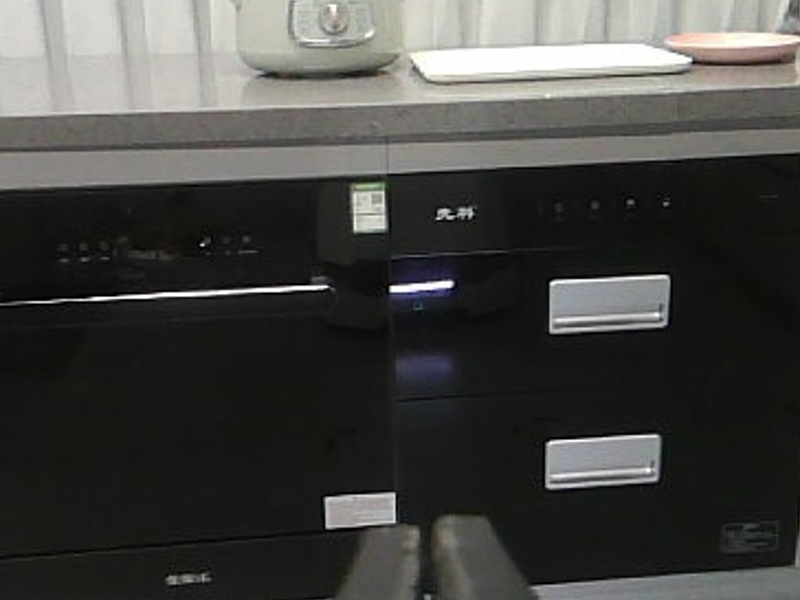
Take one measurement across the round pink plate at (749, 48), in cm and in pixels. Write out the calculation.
Physical span ≈ 17.9 cm
Endpoints: (669, 48), (796, 48)
Span in the image = 796 - 669 = 127 px
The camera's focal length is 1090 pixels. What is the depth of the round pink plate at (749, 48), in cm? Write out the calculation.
Depth = focal length · physical span / span in the image = 1090 · 17.9 / 127 = 153.6 cm
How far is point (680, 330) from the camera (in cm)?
149.0
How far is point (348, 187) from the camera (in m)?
1.371
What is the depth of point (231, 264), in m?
1.389
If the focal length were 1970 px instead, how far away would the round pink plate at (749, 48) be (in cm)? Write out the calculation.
Depth = focal length · physical span / span in the image = 1970 · 17.9 / 127 = 277.7 cm
